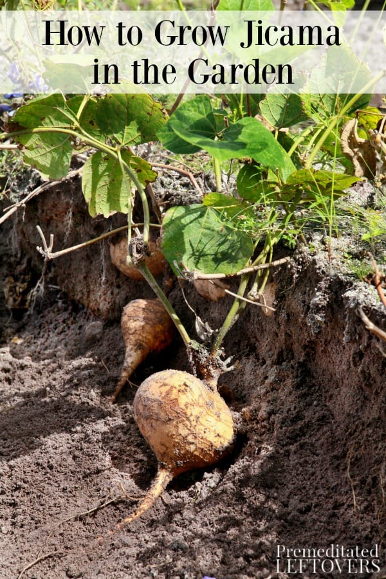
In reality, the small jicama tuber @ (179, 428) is 4.4 inches wide.
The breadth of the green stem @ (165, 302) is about 0.3 inches.
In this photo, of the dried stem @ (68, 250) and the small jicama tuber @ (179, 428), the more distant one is the dried stem.
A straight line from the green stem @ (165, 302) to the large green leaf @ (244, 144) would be 9.3 inches long.
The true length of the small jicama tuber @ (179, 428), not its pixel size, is 6.9 inches.
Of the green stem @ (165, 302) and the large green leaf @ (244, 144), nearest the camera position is the large green leaf.
